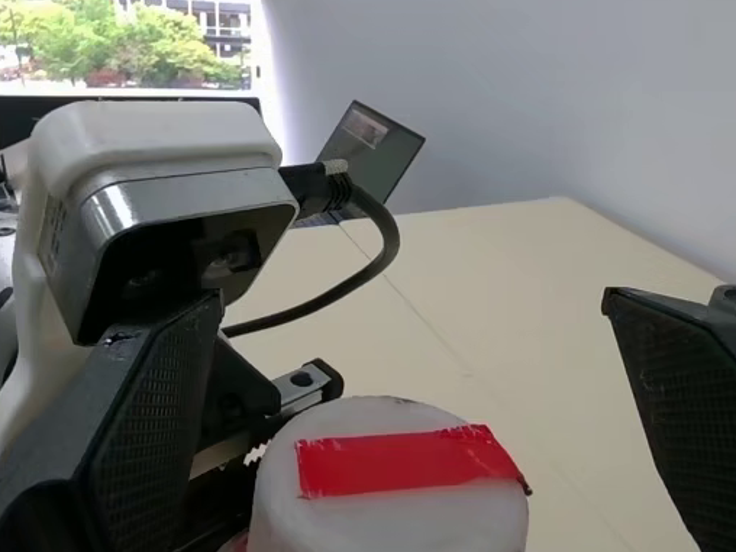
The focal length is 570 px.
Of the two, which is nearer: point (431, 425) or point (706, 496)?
point (706, 496)

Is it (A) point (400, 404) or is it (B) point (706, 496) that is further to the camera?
(A) point (400, 404)

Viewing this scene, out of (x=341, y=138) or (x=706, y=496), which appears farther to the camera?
(x=341, y=138)

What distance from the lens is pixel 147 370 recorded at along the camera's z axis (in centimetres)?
7.1

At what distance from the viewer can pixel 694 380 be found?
0.079 metres

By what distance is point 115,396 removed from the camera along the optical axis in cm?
6.5

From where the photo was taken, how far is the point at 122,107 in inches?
4.20

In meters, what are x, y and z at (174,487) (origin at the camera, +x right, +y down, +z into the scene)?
(-0.026, 0.029, 0.078)

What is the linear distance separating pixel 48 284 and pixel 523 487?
100 mm

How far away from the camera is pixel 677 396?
3.28 inches

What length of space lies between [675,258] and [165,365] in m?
0.785

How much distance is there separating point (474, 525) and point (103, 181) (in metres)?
0.084

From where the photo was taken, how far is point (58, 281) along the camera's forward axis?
108 millimetres

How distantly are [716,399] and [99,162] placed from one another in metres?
0.100

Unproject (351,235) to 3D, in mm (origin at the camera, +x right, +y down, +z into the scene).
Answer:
(-21, -52, 725)

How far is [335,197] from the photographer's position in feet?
0.478

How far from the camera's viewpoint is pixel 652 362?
0.297 feet

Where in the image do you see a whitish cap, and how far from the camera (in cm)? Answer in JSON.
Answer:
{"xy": [394, 500], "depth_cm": 9.3}
